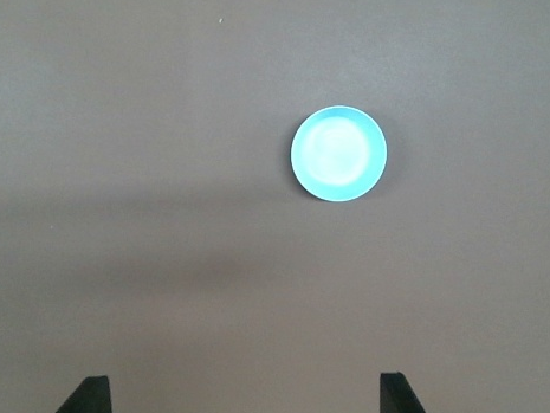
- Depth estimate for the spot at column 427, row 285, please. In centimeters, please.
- Somewhere near 64.5 cm.
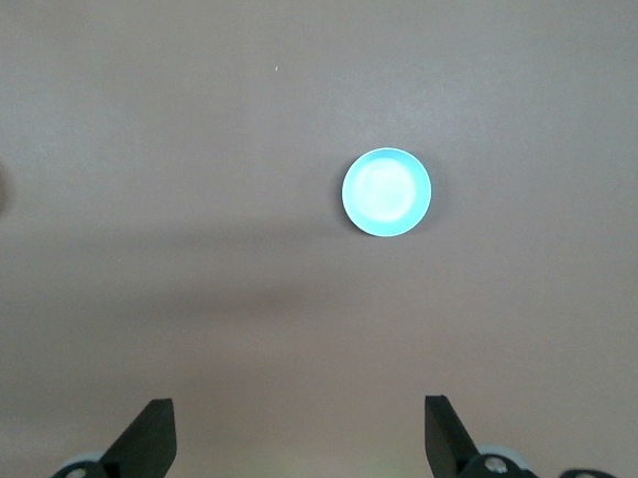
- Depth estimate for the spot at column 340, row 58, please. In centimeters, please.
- Somewhere near 58.8 cm.
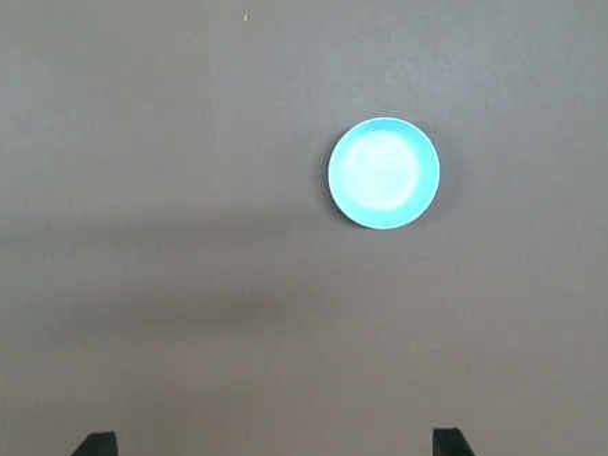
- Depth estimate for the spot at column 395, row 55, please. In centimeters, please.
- Somewhere near 59.6 cm.
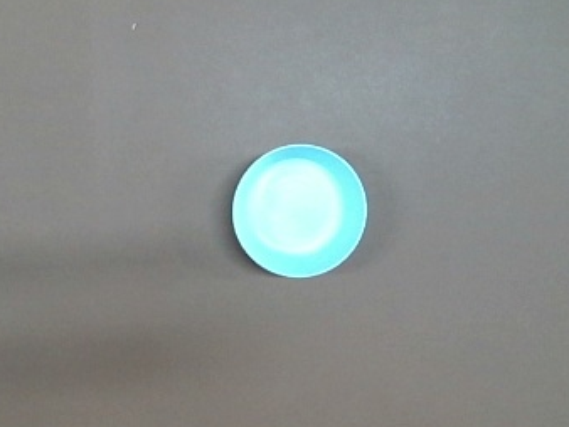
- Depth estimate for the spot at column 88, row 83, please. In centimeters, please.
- Somewhere near 60.5 cm.
